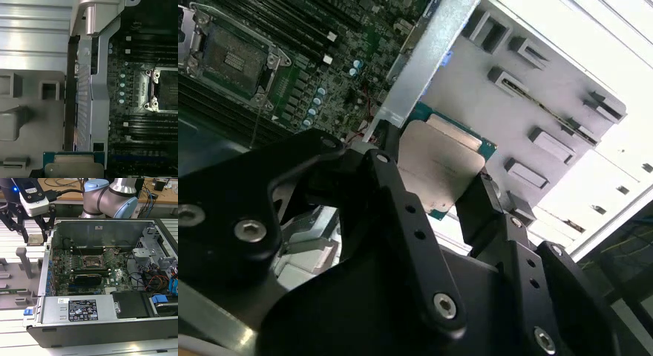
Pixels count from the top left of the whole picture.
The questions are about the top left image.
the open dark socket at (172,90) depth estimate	36.6cm
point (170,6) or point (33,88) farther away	point (33,88)
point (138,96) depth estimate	35.7cm
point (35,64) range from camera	34.7cm
